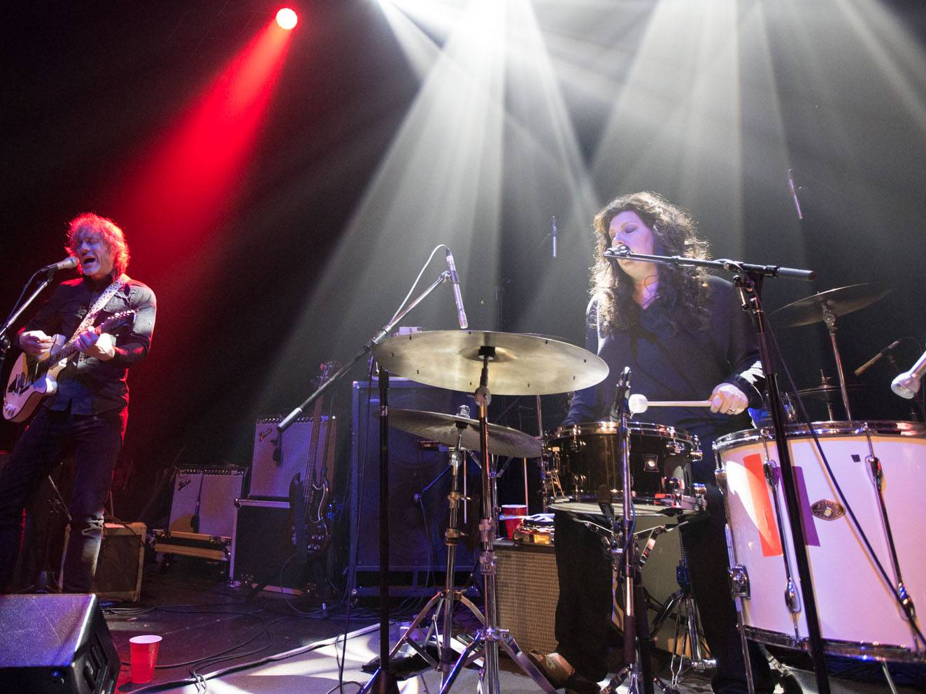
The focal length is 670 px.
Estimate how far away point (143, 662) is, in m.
2.998
